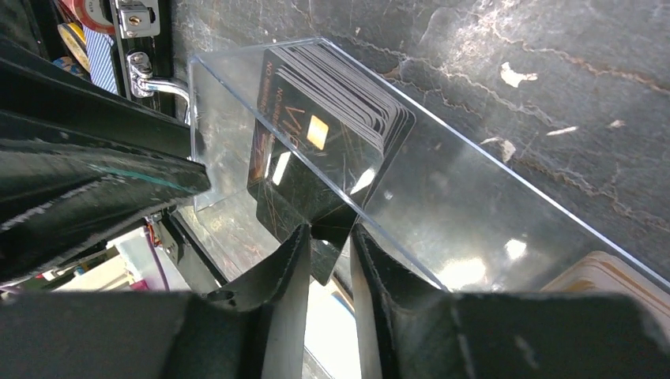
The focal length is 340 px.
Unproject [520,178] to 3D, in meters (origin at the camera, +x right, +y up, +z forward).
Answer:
(0.065, 0.004, 0.119)

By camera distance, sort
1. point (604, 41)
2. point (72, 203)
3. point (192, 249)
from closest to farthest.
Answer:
point (604, 41) → point (72, 203) → point (192, 249)

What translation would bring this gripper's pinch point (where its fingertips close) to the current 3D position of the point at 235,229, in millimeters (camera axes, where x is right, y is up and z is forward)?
(-88, -18, 162)

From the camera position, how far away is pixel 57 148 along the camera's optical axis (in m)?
0.106

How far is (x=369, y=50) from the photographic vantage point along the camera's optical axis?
0.140 metres

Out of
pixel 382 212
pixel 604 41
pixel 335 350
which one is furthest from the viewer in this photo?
pixel 335 350

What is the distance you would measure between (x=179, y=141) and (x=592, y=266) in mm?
164

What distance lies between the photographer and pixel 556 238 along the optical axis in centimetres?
11.9

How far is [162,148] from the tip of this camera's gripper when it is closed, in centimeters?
8.3

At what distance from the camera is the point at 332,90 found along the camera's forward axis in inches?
5.08

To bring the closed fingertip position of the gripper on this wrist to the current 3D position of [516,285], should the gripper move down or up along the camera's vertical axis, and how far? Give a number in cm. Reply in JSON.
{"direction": "down", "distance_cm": 2.1}

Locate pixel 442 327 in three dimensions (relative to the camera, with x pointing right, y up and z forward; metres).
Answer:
(0.010, -0.013, 0.032)

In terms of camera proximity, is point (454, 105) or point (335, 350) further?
point (335, 350)

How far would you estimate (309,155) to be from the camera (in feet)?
0.375

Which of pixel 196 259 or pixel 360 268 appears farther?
pixel 196 259

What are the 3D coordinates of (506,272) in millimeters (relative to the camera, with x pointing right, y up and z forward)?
(70, -33, 138)

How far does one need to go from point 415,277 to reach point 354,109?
6.6 cm

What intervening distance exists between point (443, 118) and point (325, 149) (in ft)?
0.160

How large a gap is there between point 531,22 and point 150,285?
2.831 ft

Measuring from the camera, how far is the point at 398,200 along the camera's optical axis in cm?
16.2

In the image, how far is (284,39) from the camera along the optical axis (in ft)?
0.558

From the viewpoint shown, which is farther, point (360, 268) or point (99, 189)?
point (99, 189)

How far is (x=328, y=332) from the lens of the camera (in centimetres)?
26.6

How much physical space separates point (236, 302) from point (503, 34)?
4.23 inches

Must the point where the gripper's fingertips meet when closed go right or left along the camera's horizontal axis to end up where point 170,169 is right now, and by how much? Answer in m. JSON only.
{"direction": "left", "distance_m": 0.062}

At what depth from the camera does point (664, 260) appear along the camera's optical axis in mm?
100

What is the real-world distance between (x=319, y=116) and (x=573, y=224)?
9.4 cm
